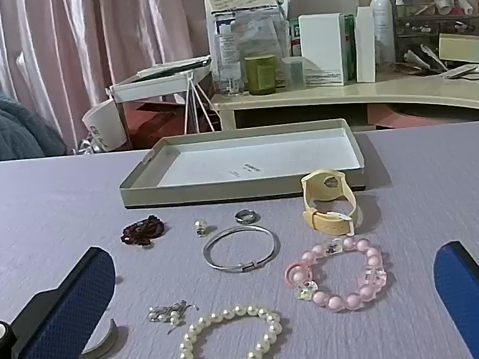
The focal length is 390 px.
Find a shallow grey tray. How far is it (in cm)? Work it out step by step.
Pixel: (260, 162)
Edges: (127, 176), (361, 152)
Apparent size = √((361 − 127)² + (176 − 152)²) = 235 px
Actual size ≈ 31.7 cm
Depth = focal length × actual size ÷ apparent size = 390 × 31.7 ÷ 235 = 52.6 cm
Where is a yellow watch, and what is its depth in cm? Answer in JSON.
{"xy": [326, 184], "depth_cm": 40.3}
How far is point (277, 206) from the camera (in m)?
0.419
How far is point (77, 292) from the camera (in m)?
0.082
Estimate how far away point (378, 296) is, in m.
0.267
